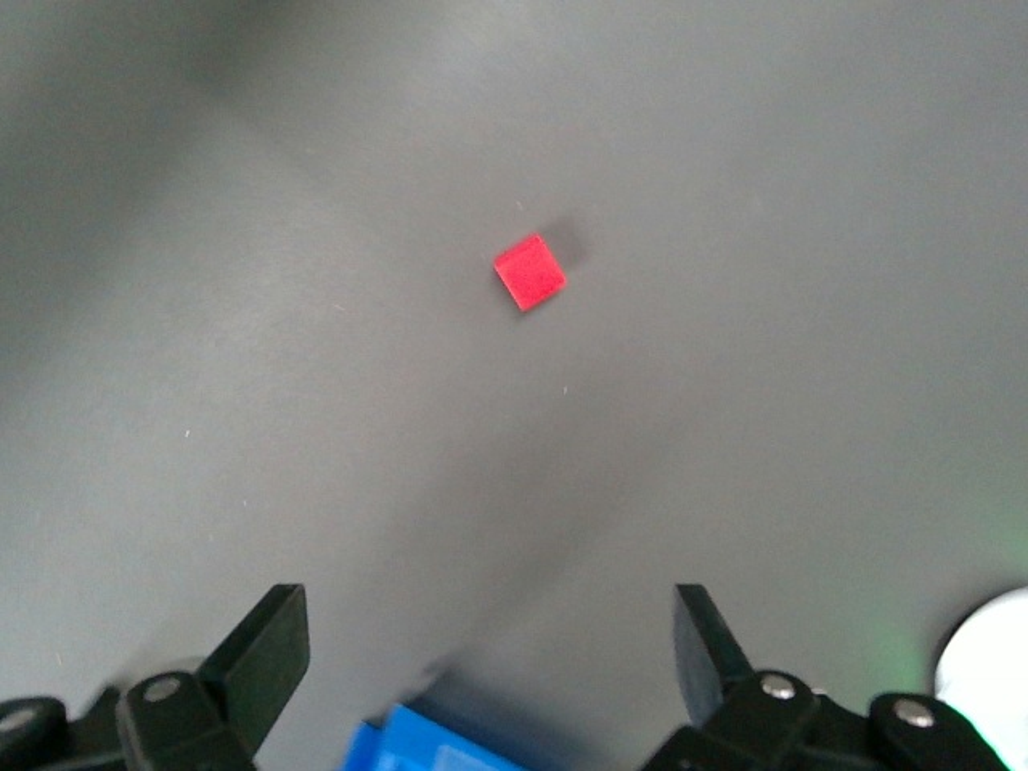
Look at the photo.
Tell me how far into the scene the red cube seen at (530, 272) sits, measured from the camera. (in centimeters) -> 43.6 cm
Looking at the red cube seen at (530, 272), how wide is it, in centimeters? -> 3.9 cm
